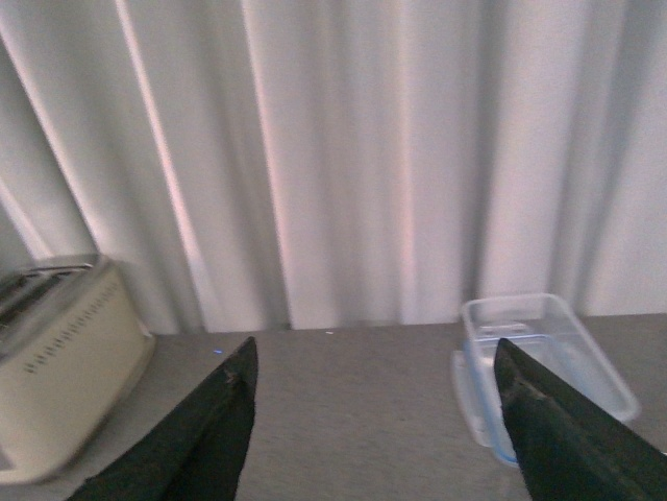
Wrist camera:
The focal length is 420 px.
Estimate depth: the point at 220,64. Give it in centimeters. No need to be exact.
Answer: From the lens, the point at 220,64 is about 49 cm away.
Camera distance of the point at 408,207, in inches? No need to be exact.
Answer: The distance between the lens and the point at 408,207 is 22 in.
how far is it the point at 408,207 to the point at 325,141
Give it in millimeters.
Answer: The distance from the point at 408,207 to the point at 325,141 is 138 mm.
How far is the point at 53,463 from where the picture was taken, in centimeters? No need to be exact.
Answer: The point at 53,463 appears at a camera distance of 46 cm.
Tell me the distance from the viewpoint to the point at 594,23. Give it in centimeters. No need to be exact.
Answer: Along the camera's viewing axis, the point at 594,23 is 44 cm out.
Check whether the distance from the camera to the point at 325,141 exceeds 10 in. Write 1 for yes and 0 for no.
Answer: 1
